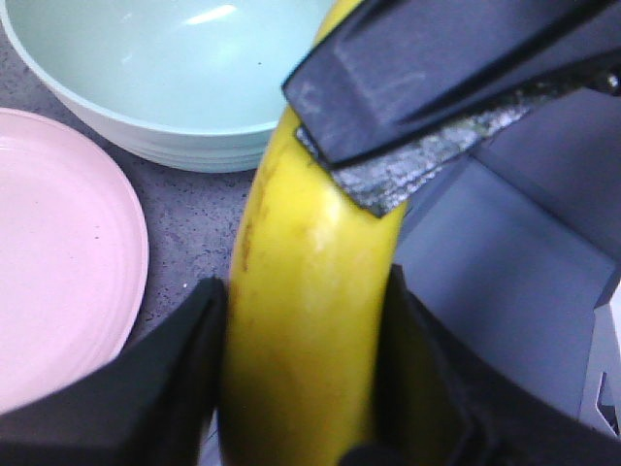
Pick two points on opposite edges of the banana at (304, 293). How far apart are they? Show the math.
Actual size ~ 3.6 cm
Edges: (229, 283), (381, 304)
Size in the image = sqrt((381 - 229)**2 + (304 - 283)**2) = 153 px
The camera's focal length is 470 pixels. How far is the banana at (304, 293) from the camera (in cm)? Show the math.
Distance = focal length * actual size / size in the image = 470 * 3.6 / 153 = 11.1 cm
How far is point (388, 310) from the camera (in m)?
0.115
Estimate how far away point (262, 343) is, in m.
0.106
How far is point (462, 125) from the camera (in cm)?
9.2
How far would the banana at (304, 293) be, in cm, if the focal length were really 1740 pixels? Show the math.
Distance = focal length * actual size / size in the image = 1740 * 3.6 / 153 = 40.9 cm
